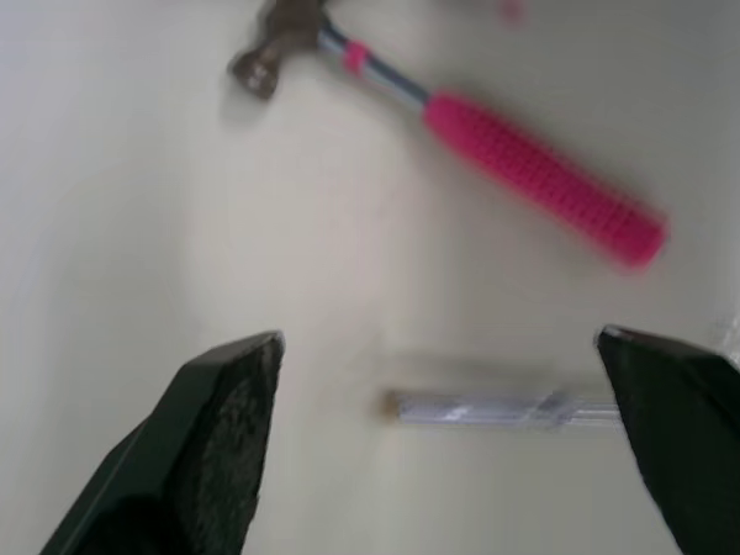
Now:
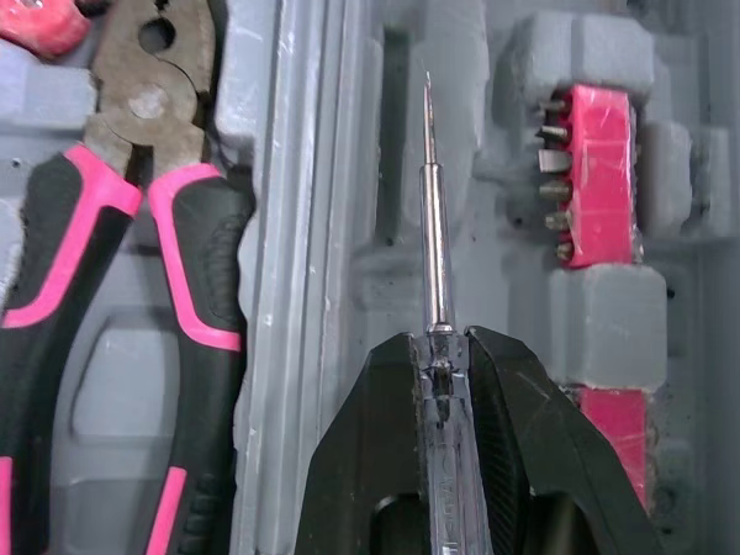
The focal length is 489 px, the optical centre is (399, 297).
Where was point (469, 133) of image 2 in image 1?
out of view
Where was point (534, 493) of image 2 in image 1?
on the gripper
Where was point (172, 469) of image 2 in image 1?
out of view
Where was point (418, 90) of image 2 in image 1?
out of view
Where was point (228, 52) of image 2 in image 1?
out of view
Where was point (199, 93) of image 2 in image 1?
out of view
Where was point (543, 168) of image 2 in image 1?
out of view
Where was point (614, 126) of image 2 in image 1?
out of view
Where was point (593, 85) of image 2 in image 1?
out of view
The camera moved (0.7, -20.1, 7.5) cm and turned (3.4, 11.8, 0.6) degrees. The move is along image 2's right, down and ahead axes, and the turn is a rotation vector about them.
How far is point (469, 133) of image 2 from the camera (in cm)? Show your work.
Same point in image 1: out of view, so can't triangulate
Depth by eye ≈ 11.8 cm
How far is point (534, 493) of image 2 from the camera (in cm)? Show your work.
Same point in image 1: it moves with the camera, so can't triangulate
Depth by eye ≈ 5.8 cm
